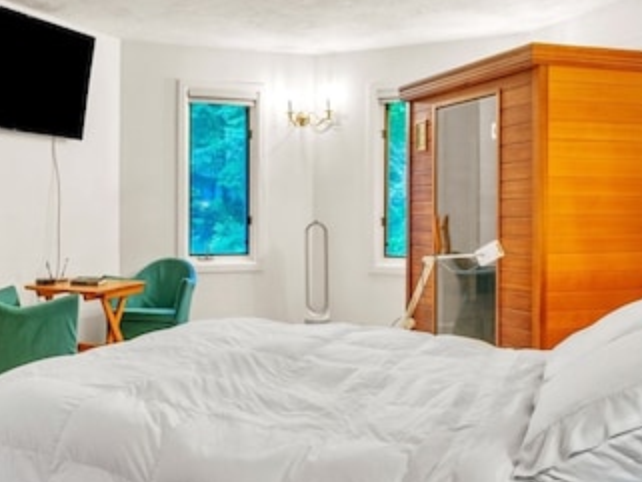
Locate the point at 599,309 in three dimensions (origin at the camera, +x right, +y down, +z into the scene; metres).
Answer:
(1.31, 0.32, 3.88)

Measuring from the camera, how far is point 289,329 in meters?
3.08

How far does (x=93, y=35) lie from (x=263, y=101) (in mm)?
1528

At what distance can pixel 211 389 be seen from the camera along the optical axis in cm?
220

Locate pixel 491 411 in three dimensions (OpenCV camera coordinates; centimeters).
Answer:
(42, 43, 203)

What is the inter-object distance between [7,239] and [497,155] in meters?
3.08

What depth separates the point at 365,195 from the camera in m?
6.51

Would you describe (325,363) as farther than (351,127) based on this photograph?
No

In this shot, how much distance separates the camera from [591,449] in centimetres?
158

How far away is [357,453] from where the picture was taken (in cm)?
170

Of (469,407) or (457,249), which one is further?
(457,249)

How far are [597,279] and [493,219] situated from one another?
2.02 ft

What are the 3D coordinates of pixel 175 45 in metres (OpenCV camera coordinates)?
(-1.17, -1.57, 6.08)

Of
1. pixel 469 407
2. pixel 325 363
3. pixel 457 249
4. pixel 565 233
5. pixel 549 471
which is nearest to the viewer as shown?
pixel 549 471

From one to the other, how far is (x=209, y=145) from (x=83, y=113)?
50.4 inches

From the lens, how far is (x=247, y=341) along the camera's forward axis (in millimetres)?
2826

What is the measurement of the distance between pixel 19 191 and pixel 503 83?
3.10m

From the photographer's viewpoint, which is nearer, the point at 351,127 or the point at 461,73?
the point at 461,73

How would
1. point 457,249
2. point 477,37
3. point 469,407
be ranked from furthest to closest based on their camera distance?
point 477,37 → point 457,249 → point 469,407

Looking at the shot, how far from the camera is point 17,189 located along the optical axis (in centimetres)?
494

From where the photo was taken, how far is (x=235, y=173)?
6514 millimetres

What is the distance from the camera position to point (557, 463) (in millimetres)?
1584

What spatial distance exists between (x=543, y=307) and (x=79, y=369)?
231cm
